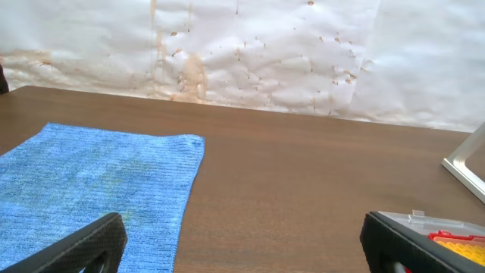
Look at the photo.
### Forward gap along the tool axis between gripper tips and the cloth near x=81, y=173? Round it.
~20cm

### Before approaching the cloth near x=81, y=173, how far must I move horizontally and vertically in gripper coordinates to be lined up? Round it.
24cm left; 13cm down

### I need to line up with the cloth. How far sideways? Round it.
24cm left

